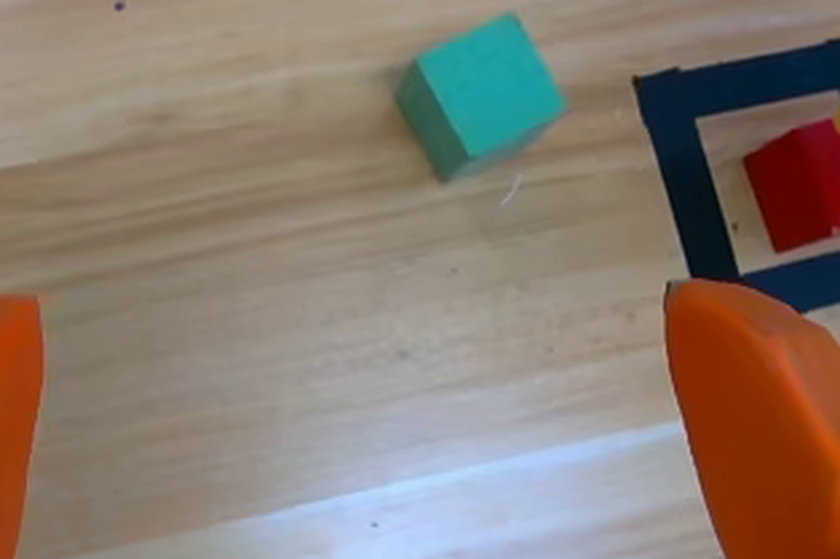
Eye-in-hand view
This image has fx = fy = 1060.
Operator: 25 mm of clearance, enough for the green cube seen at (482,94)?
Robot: No
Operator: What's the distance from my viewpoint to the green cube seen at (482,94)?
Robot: About 36.0 cm
